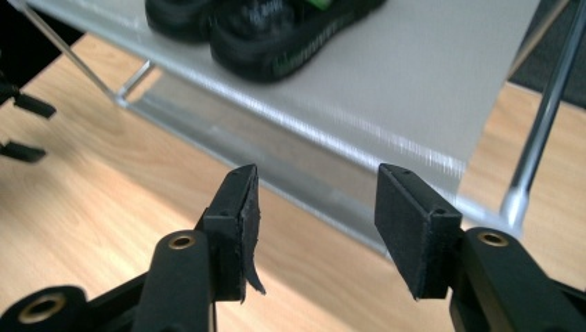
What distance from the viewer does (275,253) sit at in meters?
0.349

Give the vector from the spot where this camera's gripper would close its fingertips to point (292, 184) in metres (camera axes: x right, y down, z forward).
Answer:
(-0.009, 0.017, 0.270)

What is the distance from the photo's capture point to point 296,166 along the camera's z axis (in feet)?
1.285

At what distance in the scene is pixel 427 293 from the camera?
0.076 metres

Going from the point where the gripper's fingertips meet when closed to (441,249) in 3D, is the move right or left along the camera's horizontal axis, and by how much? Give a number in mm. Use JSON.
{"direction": "right", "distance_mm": 27}

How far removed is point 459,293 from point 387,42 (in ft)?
0.653

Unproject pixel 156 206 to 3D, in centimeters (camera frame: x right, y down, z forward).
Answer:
(-17.5, 5.3, 38.8)

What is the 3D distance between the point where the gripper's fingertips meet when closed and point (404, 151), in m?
0.093

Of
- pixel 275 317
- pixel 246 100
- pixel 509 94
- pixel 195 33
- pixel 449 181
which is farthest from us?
pixel 509 94

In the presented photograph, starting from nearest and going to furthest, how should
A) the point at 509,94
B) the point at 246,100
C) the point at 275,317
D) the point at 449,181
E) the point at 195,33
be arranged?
the point at 449,181 < the point at 246,100 < the point at 195,33 < the point at 275,317 < the point at 509,94

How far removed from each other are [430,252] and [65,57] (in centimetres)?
65.9

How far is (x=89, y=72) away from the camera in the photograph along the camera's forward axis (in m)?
0.412

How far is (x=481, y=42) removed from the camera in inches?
8.40

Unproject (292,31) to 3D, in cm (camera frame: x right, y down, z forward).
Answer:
(0.0, -9.6, 21.4)

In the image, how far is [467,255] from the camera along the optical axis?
0.066 meters

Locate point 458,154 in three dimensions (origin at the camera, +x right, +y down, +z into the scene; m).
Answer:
(0.099, -0.007, 0.179)

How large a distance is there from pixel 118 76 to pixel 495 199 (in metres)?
0.574

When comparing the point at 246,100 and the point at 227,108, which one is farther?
the point at 227,108

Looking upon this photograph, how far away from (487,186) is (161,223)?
401 millimetres

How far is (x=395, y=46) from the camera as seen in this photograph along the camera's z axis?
0.221m

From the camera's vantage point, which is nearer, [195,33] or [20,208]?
[195,33]

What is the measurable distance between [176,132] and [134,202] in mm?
112

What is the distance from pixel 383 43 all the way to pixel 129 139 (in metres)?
0.377

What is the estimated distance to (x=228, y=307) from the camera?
12.98 inches

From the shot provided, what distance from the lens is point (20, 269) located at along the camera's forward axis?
14.60 inches

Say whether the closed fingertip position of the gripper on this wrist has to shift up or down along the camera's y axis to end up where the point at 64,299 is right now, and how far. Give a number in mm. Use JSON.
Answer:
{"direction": "down", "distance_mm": 19}

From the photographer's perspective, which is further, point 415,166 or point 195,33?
point 195,33
